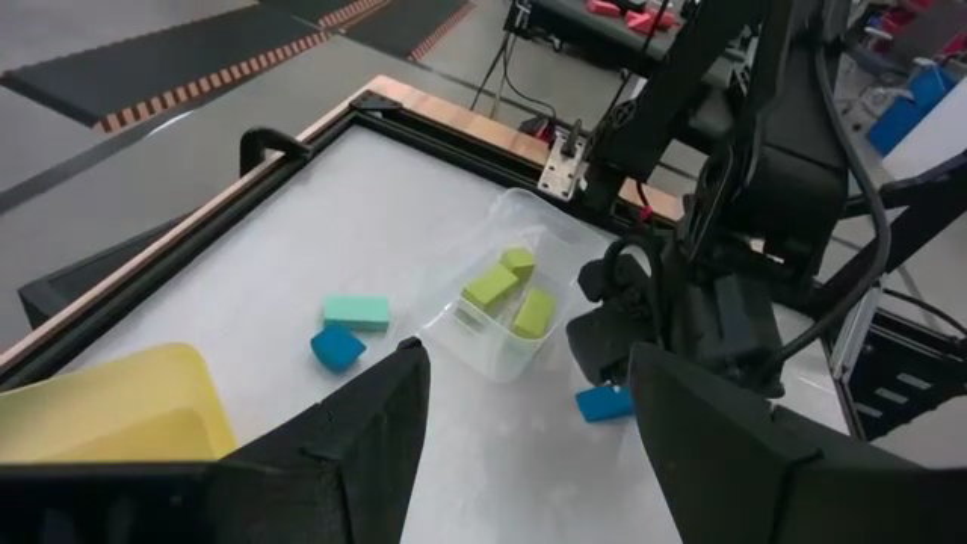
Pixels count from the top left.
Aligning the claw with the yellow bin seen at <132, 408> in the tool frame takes 27.2 cm left and 15.7 cm down.
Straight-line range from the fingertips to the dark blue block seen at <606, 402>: 38.7 cm.
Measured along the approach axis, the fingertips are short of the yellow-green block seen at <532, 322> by 34.1 cm.
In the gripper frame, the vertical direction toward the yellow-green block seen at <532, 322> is down.
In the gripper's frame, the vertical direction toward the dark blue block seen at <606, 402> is down.
